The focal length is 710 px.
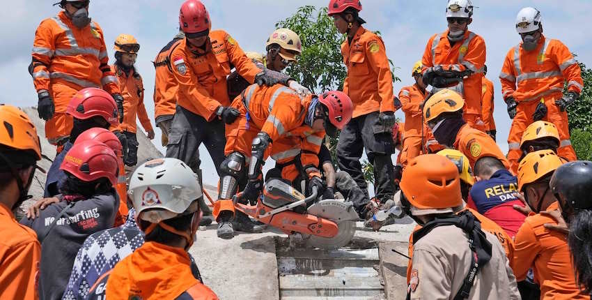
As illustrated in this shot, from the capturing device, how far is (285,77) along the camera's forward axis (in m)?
6.91

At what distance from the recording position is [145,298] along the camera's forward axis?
2.50 m

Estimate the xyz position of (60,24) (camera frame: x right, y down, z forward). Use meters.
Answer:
(-2.54, -1.36, 7.61)

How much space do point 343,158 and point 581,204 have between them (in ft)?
15.6

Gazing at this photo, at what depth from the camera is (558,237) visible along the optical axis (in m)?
3.65

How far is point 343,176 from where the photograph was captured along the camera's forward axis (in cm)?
721

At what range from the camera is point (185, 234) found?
2680 millimetres

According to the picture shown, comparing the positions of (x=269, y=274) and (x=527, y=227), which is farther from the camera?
(x=269, y=274)

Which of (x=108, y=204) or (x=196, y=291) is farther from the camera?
(x=108, y=204)

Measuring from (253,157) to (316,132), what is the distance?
81 cm

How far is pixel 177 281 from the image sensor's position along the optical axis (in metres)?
2.50

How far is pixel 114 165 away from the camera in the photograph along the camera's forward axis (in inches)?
159

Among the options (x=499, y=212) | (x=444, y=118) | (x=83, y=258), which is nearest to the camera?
(x=83, y=258)

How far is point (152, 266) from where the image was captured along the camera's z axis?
8.29ft

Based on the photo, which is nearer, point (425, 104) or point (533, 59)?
point (425, 104)

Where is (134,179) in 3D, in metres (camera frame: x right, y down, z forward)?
(-0.66, 0.12, 2.89)

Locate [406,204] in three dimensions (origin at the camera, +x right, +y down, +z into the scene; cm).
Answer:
(55, 27, 352)

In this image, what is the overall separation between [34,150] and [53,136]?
5.10m

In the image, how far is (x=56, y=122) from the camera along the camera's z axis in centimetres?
750

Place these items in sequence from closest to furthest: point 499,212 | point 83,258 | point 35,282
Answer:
1. point 35,282
2. point 83,258
3. point 499,212

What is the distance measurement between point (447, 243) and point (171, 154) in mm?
4660

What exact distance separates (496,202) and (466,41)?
4.10m

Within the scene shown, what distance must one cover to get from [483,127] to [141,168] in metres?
6.35
